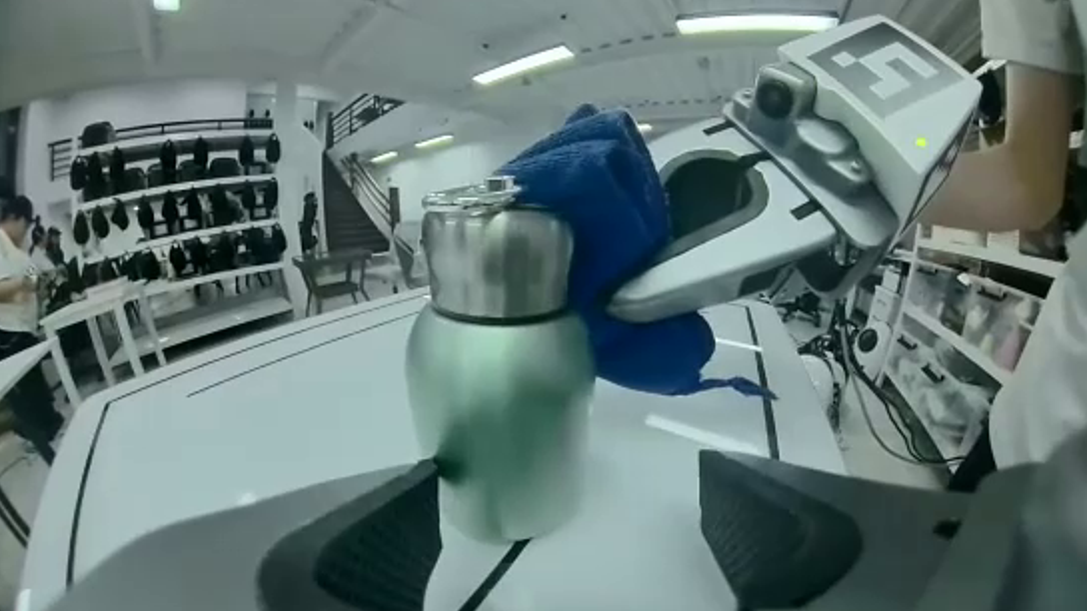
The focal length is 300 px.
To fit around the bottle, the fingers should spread 0.063 meters.
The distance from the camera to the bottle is 0.089 meters.
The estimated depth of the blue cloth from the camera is 0.102 meters.
